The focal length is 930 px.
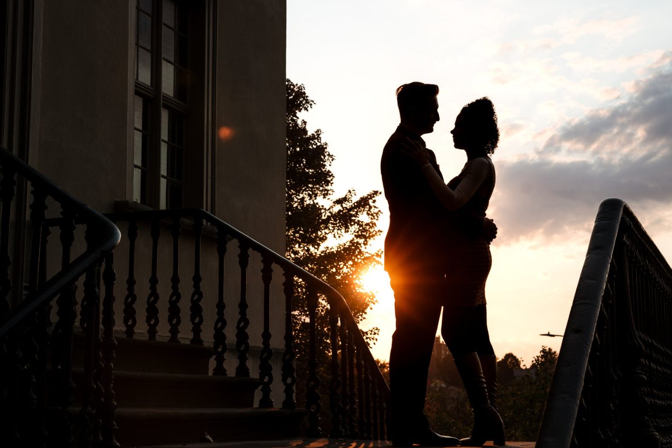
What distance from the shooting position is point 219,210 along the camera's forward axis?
9032 millimetres

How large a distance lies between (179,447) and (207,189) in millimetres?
4260

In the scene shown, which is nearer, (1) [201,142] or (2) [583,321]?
(2) [583,321]

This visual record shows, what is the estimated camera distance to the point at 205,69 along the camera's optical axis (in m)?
9.02

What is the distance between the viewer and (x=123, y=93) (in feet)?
25.1

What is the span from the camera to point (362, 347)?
775cm

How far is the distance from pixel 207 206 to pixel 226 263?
62cm

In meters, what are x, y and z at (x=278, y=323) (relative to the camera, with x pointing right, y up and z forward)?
(-0.62, -1.08, 10.08)

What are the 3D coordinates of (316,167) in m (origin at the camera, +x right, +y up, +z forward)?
(-0.64, 1.87, 30.71)

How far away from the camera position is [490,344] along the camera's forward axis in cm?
491

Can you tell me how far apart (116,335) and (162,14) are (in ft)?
10.8

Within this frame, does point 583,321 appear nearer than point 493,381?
Yes

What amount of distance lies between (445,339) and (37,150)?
3389mm

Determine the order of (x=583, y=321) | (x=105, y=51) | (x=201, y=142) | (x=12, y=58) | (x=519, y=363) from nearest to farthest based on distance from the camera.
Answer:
(x=583, y=321) < (x=12, y=58) < (x=105, y=51) < (x=201, y=142) < (x=519, y=363)

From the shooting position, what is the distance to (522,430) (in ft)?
148

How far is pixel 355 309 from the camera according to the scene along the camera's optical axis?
1180 inches

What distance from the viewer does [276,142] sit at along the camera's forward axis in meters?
10.4

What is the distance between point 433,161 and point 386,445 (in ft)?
5.35

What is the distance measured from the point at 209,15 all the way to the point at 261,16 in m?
1.25

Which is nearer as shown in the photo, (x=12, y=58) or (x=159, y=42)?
(x=12, y=58)

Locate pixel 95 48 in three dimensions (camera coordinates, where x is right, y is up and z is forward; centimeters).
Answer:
(-192, 140, 734)

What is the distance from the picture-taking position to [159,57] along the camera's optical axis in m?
8.49

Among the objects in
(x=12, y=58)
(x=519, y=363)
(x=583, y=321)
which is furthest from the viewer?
(x=519, y=363)
